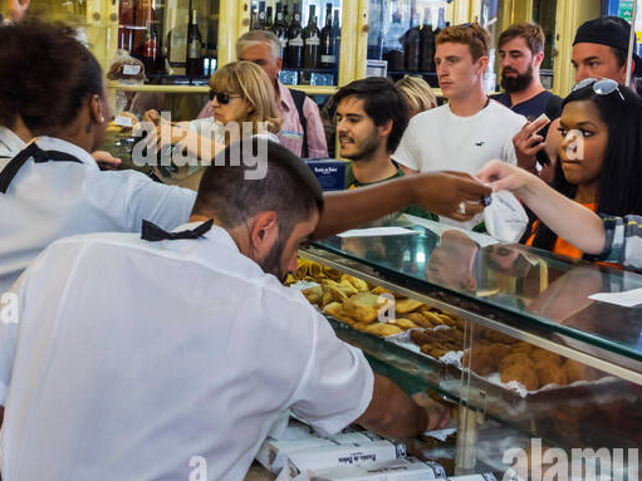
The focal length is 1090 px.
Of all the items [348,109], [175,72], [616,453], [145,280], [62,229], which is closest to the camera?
[145,280]

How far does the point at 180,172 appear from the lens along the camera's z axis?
12.9 ft

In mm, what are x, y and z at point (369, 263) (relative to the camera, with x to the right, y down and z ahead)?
(95, 45, 2231)

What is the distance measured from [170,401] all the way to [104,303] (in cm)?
15

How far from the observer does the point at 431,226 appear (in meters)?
2.70

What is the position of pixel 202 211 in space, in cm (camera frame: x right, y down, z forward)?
(-17, -4, 159)

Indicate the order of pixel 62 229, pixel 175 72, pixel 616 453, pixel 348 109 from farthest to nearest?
pixel 175 72 → pixel 348 109 → pixel 62 229 → pixel 616 453

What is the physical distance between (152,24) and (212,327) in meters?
3.87

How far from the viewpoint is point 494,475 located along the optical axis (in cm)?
195

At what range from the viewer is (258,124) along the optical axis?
159 inches

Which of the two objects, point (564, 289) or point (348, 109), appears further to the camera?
point (348, 109)

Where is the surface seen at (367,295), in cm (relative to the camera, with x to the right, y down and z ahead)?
(9, 12, 232)

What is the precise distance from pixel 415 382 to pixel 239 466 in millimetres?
699

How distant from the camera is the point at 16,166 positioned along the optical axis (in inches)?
84.9

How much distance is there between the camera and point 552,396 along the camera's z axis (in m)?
1.85

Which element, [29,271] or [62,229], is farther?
[62,229]

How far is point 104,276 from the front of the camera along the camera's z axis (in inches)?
55.3

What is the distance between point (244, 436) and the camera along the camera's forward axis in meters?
1.49

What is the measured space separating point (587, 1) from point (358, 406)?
4.53 m

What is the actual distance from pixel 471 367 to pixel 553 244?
3.96 feet

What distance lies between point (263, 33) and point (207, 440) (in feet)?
11.4

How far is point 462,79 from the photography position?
4026 mm
